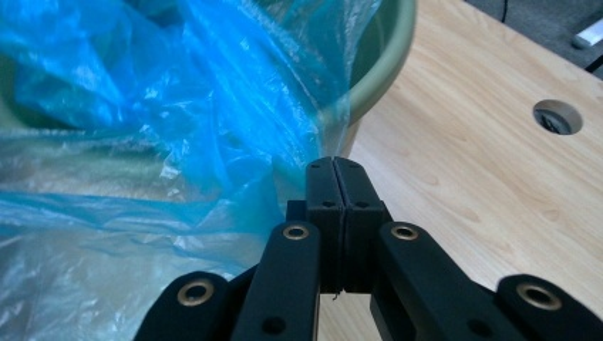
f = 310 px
(1) The worktop near (470, 164) — depth, in meters?
Solution: roughly 0.321 m
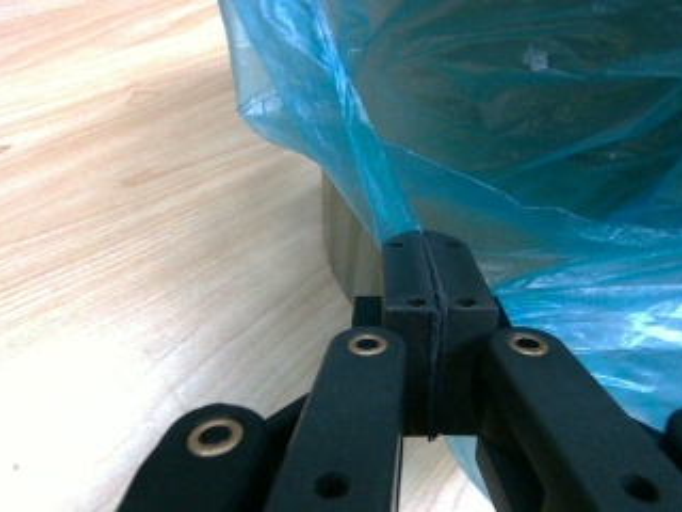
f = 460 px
(2) The spot at (318, 252) — depth, in meters?
Solution: roughly 0.238 m
